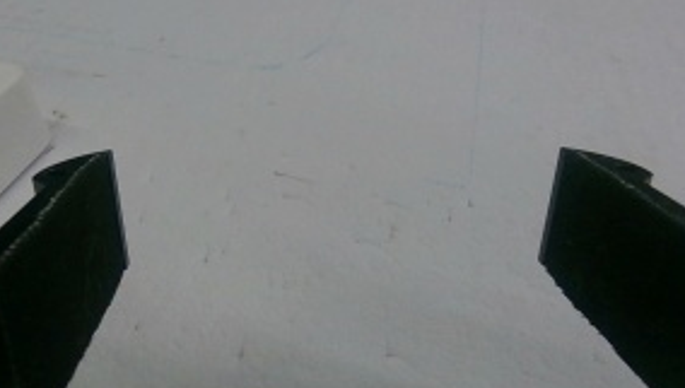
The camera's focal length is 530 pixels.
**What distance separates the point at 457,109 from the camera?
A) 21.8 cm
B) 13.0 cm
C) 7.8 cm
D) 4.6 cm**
A)

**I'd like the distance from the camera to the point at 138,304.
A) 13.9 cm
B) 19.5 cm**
A)

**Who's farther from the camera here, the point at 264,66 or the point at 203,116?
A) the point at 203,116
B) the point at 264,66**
B)

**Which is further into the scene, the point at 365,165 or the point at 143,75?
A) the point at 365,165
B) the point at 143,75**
B)

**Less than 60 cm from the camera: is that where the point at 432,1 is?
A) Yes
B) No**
A)

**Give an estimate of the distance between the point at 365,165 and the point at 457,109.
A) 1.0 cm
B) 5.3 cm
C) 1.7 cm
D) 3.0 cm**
B)

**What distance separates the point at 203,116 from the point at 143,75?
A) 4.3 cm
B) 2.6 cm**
A)

